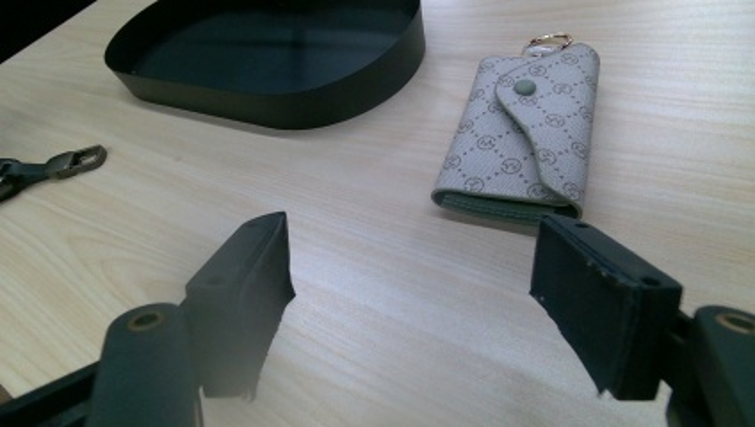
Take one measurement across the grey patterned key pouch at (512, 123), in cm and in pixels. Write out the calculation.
Real size ≈ 5.9 cm
Edges: (463, 116), (590, 136)
Apparent size = √((590 - 463)² + (136 - 116)²) = 129 px
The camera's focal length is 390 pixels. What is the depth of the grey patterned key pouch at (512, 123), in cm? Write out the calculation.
Depth = focal length · real size / apparent size = 390 · 5.9 / 129 = 17.8 cm
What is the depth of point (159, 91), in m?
0.297
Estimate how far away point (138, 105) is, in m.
0.324
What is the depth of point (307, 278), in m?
0.186
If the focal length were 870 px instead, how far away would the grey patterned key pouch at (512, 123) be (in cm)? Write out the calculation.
Depth = focal length · real size / apparent size = 870 · 5.9 / 129 = 39.8 cm
